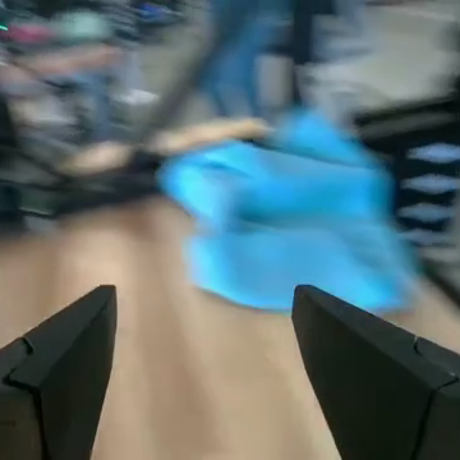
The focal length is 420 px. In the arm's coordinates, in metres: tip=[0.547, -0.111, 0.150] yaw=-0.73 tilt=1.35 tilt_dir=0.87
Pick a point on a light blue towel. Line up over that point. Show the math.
Light blue towel: at (299, 211)
Spot straight below the gripper: below the image
Offset right in the image ~ 0.085 m
Offset up in the image ~ 0.247 m
Image right, in the arm's axes = (cos(yaw), sin(yaw)) = (cos(-0.73), sin(-0.73)) = (0.745, -0.667)
Image up, in the arm's axes = (-sin(yaw), cos(yaw)) = (0.667, 0.745)
Move = offset right * image right + offset up * image up = 0.085 * (0.745, -0.667) + 0.247 * (0.667, 0.745) = (0.228, 0.127) m
Goal = tip + move = (0.547, -0.111) + (0.228, 0.127) = (0.775, 0.016) m
Length of the move = sqrt(0.228**2 + 0.127**2) = 0.261 m
Already lined up (within 0.02 m)? 0.261 >= 0.02, so no
